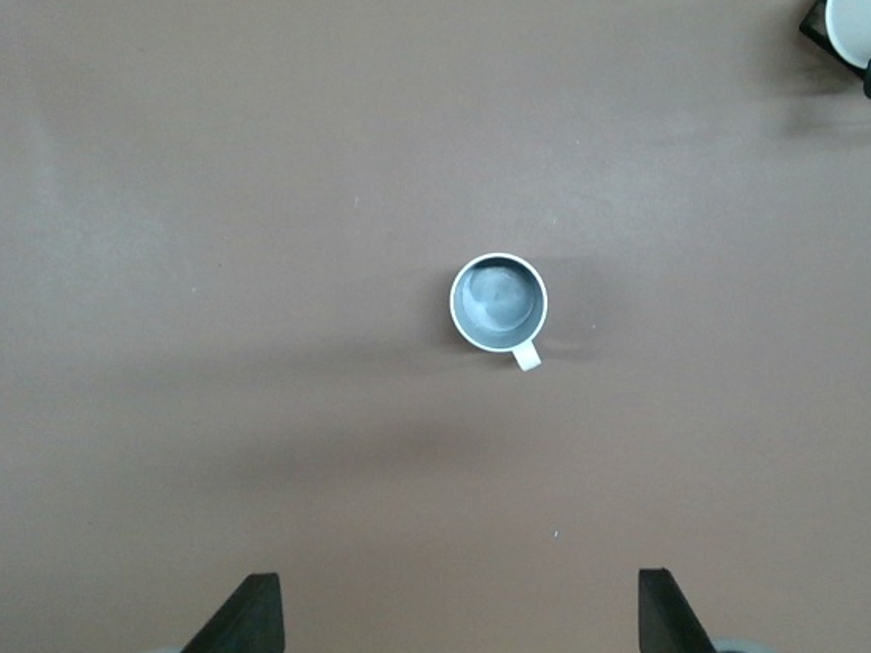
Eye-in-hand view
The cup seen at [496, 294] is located 44.7 centimeters from the end effector's fingertips.
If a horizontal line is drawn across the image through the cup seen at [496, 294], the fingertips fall below it.
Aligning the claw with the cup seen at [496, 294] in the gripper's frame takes 0.9 centimeters to the right and 7.4 centimeters up.
